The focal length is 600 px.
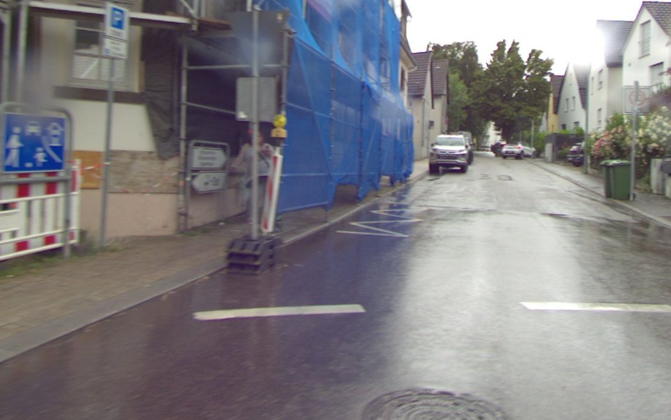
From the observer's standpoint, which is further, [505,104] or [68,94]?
[505,104]

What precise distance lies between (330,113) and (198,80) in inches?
94.7

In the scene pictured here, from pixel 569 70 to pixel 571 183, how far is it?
4804 cm

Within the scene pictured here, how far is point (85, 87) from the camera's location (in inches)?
328

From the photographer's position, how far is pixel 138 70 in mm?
8686

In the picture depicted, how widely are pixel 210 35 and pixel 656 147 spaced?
1514 centimetres

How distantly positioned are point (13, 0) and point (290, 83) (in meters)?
3.63

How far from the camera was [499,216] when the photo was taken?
11916mm

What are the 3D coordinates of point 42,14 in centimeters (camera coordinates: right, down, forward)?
(-385, -246, 768)

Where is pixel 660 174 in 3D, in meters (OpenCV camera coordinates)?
(9.72, -1.02, 18.00)

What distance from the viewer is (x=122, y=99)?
853 cm

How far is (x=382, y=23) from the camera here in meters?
18.2

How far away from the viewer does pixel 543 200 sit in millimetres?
15731

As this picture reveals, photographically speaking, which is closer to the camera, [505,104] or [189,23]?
[189,23]

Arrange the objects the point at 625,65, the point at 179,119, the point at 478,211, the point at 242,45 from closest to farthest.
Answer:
the point at 242,45
the point at 179,119
the point at 478,211
the point at 625,65

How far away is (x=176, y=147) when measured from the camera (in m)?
8.87

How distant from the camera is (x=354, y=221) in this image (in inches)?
431

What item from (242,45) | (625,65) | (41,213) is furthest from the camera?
(625,65)

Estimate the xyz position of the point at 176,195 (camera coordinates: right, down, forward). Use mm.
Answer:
(-2375, -208, 8978)

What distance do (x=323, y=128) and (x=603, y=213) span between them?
6.95 meters

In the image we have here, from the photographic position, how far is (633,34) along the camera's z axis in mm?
38948

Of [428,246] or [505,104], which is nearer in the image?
[428,246]

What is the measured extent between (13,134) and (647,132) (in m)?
17.7
